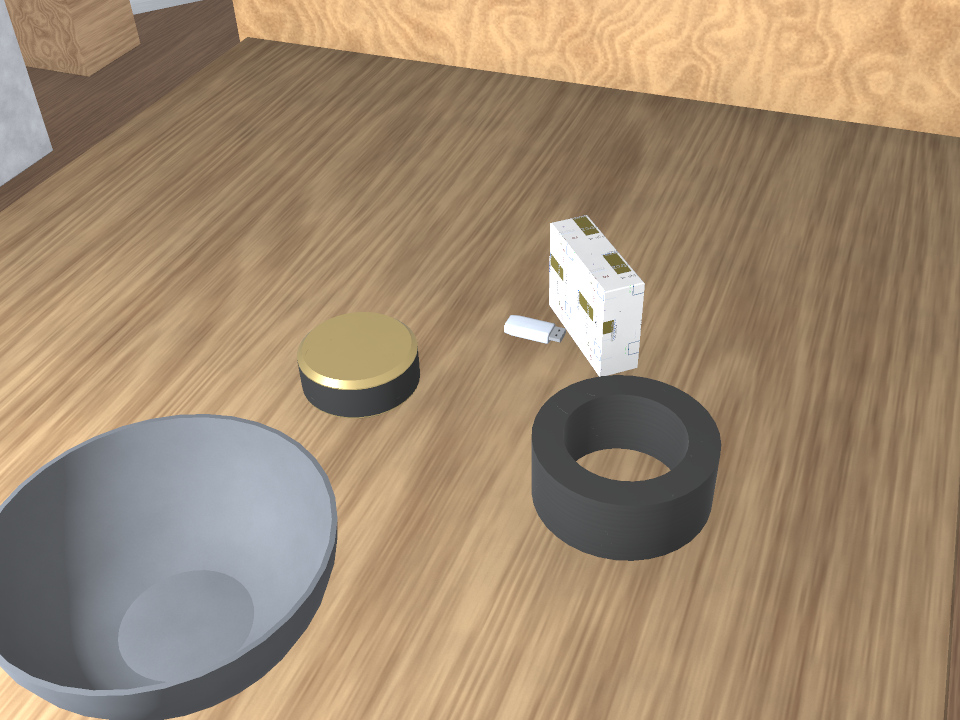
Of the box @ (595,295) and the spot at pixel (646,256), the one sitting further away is the spot at pixel (646,256).
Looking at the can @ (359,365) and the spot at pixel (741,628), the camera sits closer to the spot at pixel (741,628).
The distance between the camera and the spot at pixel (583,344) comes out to 760 millimetres.
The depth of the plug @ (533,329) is 775 millimetres.
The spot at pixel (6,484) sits 680 millimetres from the camera.
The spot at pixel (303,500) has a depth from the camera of 597 millimetres.
